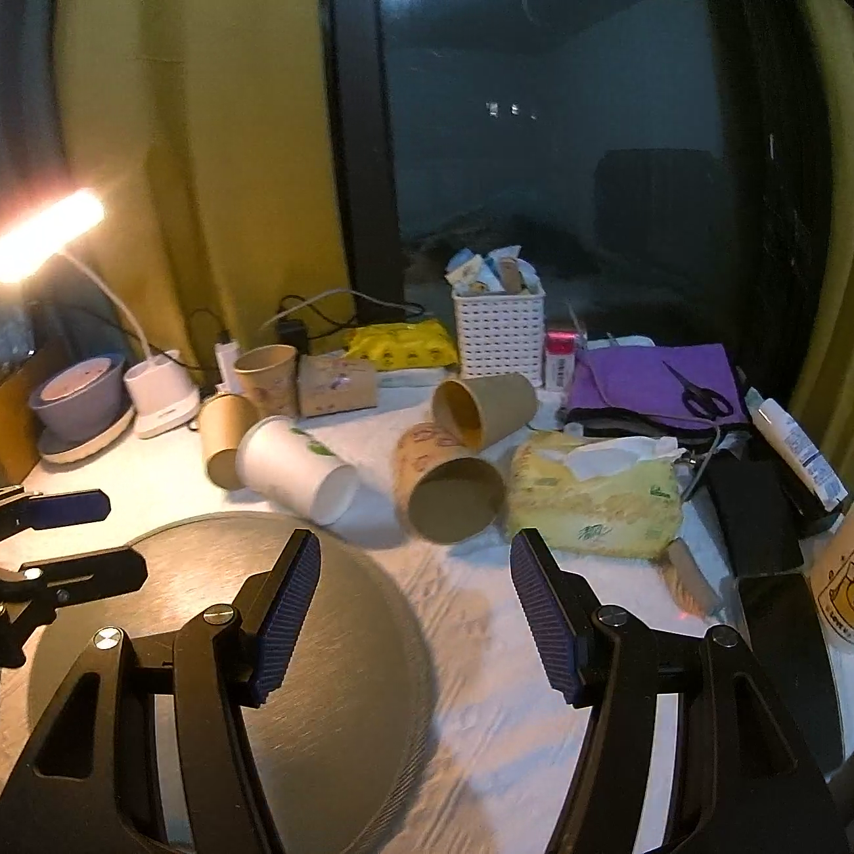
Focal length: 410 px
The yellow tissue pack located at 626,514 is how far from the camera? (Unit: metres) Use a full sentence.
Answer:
The camera is separated from the yellow tissue pack located at 626,514 by 0.233 meters.
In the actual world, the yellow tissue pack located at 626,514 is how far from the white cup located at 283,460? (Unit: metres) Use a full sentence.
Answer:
From the yellow tissue pack located at 626,514 to the white cup located at 283,460 it is 0.248 meters.
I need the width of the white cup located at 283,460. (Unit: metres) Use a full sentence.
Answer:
From the image, the width of the white cup located at 283,460 is estimated at 0.059 meters.
